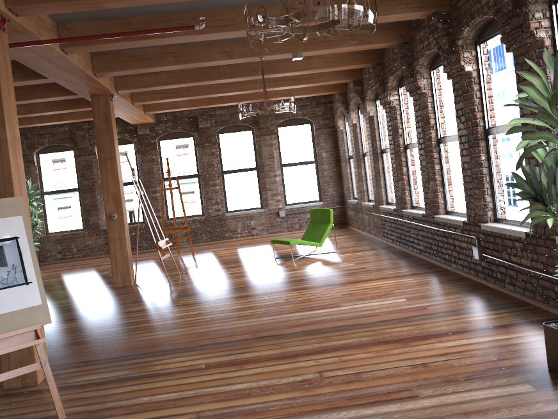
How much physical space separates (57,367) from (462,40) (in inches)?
209

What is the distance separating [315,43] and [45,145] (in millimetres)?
11344

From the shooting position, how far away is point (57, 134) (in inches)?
533

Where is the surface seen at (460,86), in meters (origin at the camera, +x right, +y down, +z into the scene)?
(2.07, -1.41, 6.44)

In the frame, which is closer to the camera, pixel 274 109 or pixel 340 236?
pixel 274 109

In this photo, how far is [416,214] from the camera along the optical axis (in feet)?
28.3

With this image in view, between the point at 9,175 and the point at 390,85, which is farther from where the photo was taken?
the point at 390,85

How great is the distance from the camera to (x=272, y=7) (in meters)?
3.12

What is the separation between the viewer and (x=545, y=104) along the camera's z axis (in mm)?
3400

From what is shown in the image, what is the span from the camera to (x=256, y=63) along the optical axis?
9.10 metres

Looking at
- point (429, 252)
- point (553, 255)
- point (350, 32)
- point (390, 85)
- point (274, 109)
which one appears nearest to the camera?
point (350, 32)

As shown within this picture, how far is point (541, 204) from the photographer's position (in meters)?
3.57

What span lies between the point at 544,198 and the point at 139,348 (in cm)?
381

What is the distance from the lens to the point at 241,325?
592 centimetres

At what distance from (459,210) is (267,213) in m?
7.19

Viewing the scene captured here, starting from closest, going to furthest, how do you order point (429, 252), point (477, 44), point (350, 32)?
point (350, 32) → point (477, 44) → point (429, 252)

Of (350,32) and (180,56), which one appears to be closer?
(350,32)

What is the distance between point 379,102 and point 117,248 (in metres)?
5.00

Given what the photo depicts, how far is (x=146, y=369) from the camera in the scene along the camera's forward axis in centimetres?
482

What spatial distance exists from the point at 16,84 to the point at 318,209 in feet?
17.7

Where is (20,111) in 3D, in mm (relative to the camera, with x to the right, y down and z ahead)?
(-4731, -1783, 10233)

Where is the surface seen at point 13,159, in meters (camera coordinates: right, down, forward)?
(-2.22, -0.42, 4.68)

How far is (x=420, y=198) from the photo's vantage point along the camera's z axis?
8.88m
